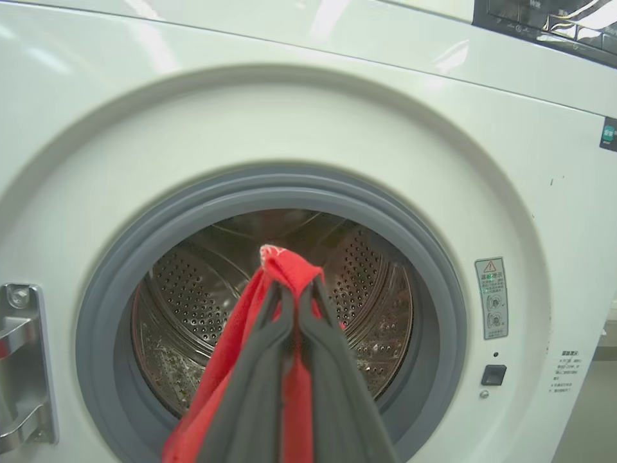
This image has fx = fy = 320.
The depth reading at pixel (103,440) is 28 centimetres.
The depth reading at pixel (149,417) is 29 centimetres.
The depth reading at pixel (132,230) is 23 centimetres.
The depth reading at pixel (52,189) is 23 centimetres.
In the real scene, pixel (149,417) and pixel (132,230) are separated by 19 centimetres, point to point.
